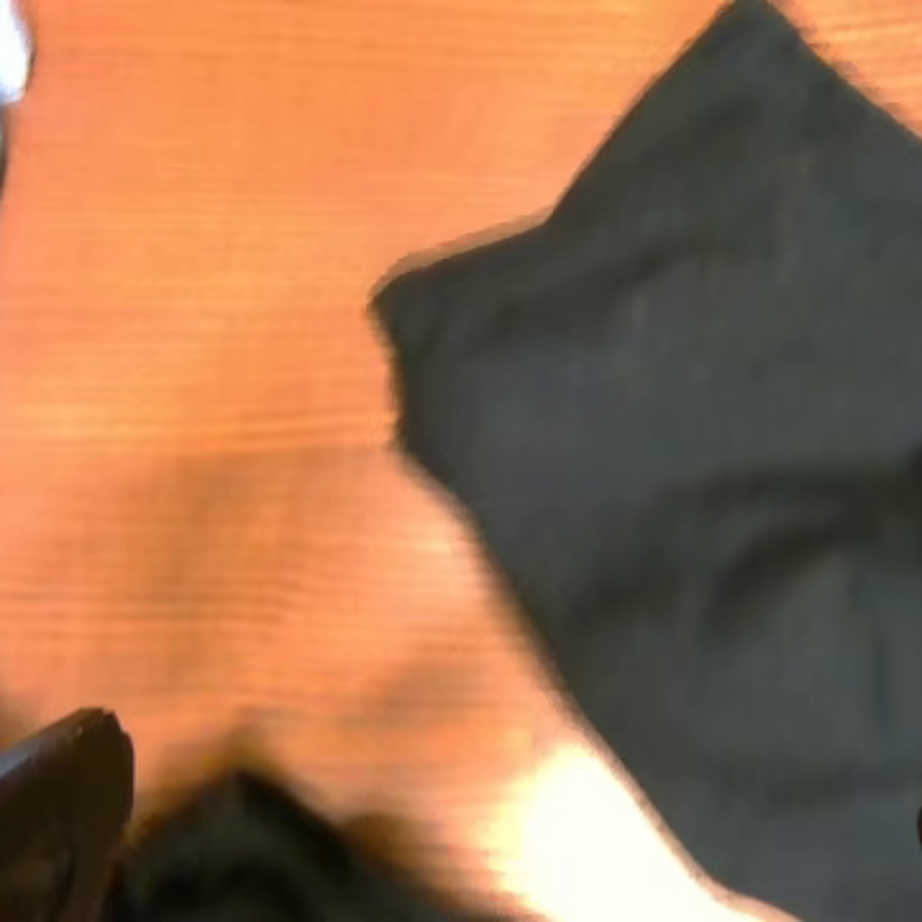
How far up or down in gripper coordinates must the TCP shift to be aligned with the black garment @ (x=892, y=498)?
5.4 centimeters down
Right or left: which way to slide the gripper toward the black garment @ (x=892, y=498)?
Right
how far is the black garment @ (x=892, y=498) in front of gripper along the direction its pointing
16.1 centimeters
